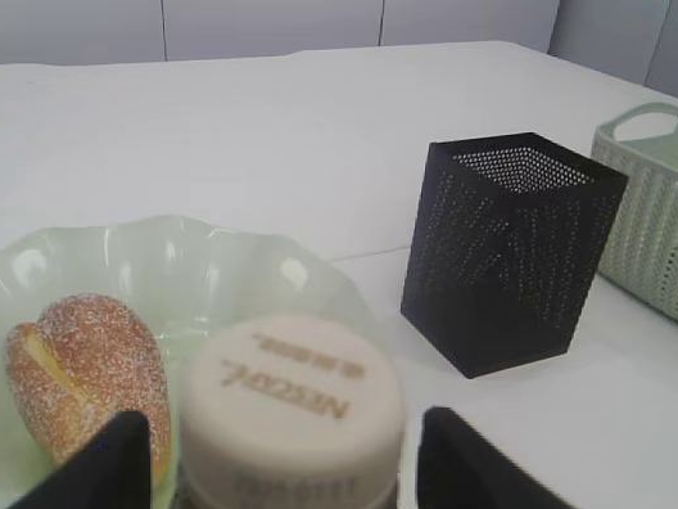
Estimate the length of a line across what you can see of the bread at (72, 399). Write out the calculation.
True span ≈ 5.9 cm
Endpoints: (17, 407), (166, 388)
Apparent span = √((166 − 17)² + (407 − 388)²) = 150 px
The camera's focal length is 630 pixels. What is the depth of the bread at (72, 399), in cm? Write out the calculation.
Distance = focal length × true span ÷ apparent span = 630 × 5.9 ÷ 150 = 24.8 cm
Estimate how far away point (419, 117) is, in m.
0.732
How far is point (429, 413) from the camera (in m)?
0.116
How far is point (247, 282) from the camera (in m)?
0.356
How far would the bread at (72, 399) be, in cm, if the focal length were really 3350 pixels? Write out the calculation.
Distance = focal length × true span ÷ apparent span = 3350 × 5.9 ÷ 150 = 131.8 cm
